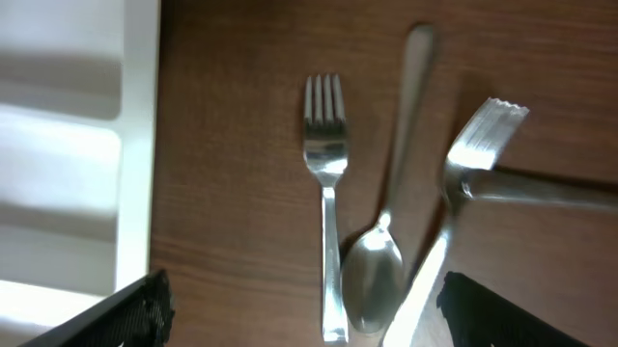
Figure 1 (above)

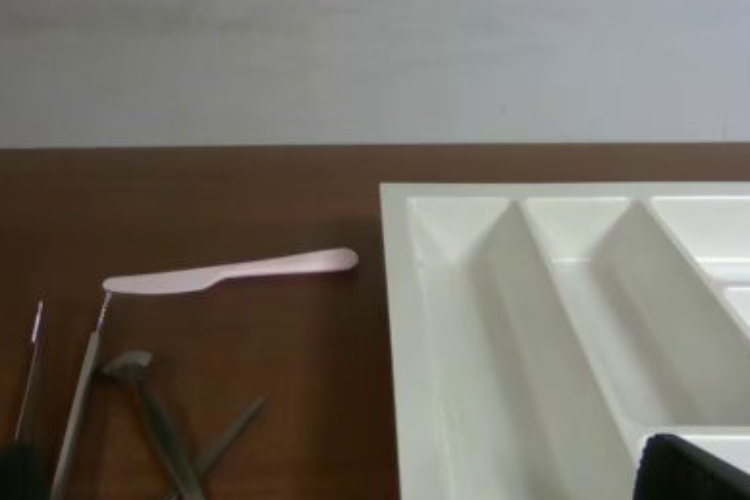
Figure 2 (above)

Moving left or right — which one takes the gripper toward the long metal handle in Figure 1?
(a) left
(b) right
b
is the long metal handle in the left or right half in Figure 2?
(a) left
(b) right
a
